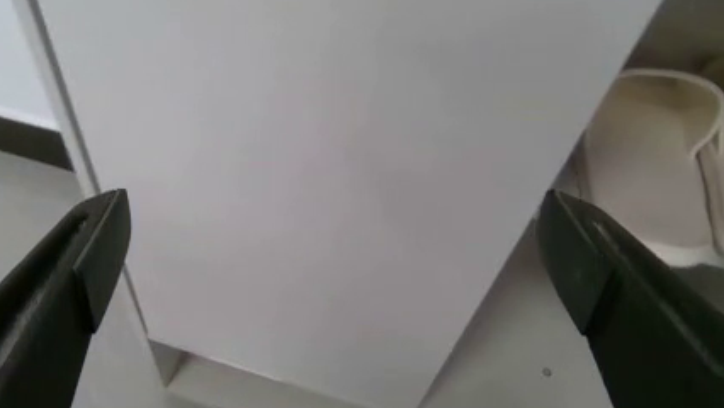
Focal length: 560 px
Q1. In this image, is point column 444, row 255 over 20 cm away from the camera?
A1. Yes

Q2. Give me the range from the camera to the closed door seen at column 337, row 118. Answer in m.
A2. 0.30 m

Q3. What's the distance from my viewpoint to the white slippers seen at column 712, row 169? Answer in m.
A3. 0.44 m

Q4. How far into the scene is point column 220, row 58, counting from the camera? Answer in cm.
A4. 29 cm

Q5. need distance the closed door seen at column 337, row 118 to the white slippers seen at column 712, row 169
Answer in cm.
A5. 31 cm

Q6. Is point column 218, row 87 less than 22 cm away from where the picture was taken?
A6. No

